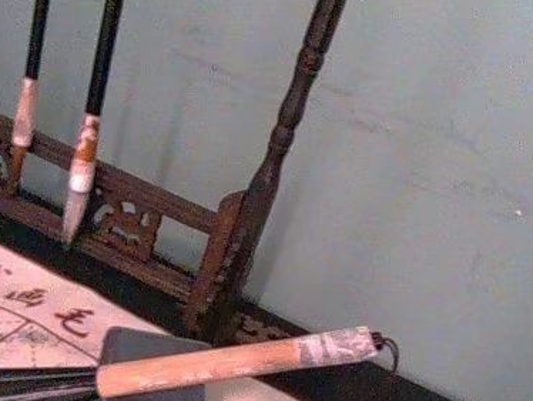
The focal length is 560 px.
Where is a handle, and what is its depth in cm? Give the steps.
Position in the image: (342, 347)
Edge pixels: (98, 383), (374, 342)
Size in the image = √((374 - 98)² + (383 - 342)²) = 279 px
Actual size ≈ 11.2 cm
Distance from the camera = focal length · actual size / size in the image = 560 · 11.2 / 279 = 22.5 cm
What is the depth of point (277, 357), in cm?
22.9
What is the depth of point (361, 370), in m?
0.434
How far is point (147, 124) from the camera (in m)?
0.441
